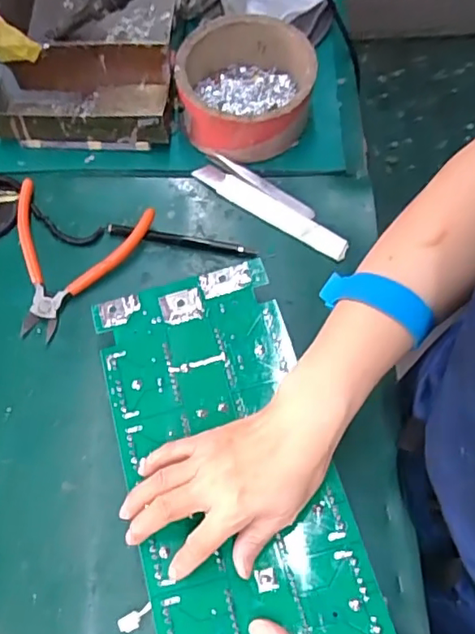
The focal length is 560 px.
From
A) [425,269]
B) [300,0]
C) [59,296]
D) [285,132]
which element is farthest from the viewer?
[300,0]

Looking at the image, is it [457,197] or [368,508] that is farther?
[368,508]

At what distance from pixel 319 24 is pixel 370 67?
83.3 centimetres

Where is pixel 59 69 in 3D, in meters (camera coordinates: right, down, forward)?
(-0.162, -0.215, 0.528)

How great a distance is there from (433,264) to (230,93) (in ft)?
1.056

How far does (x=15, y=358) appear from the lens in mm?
458

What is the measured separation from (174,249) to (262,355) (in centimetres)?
15.0

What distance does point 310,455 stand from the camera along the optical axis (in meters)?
0.317

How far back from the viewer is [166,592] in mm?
328

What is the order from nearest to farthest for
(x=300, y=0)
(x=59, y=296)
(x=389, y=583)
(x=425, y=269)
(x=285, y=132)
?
(x=425, y=269)
(x=389, y=583)
(x=59, y=296)
(x=285, y=132)
(x=300, y=0)

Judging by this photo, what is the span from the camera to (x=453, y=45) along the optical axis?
142.8cm

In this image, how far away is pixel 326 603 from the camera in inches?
12.68

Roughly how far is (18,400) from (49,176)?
0.704 ft

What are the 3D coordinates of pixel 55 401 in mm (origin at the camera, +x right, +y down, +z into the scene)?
(-150, 72, 440)

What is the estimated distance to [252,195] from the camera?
532 millimetres

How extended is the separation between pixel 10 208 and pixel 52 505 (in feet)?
0.890

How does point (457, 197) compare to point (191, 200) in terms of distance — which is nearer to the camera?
point (457, 197)

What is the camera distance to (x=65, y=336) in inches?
18.33

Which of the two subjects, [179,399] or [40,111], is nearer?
[179,399]

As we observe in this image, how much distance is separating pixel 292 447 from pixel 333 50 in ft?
1.457

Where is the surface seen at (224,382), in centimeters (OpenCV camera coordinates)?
(-1.1, 5.1, 40.2)

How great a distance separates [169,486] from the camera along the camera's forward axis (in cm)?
32.8

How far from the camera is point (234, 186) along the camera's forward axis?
21.10 inches
